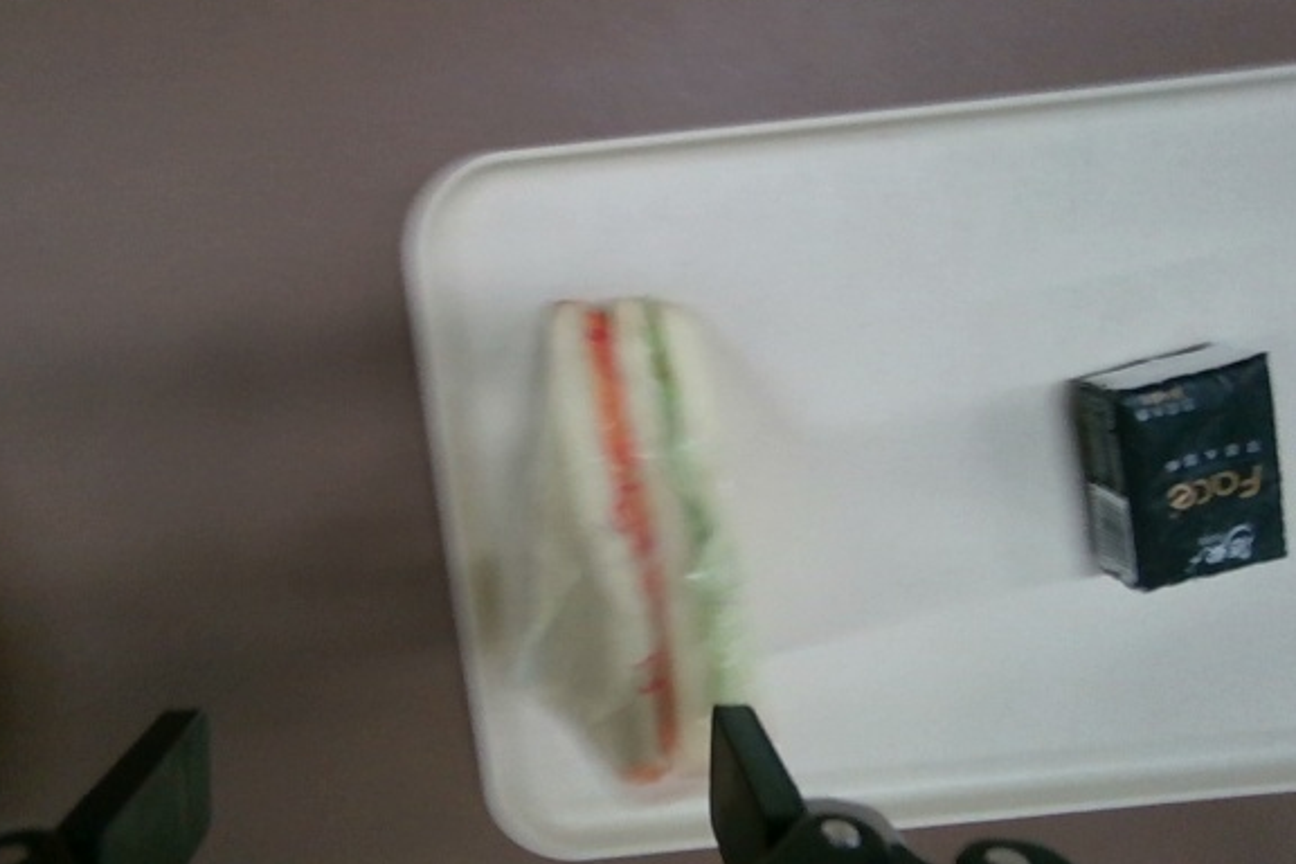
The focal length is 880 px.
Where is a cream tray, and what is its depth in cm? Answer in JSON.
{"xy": [914, 273], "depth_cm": 30.0}
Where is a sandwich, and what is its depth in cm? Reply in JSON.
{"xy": [633, 523], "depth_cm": 28.5}
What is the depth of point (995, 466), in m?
0.31
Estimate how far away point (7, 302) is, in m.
0.30
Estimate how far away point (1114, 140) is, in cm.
29.3
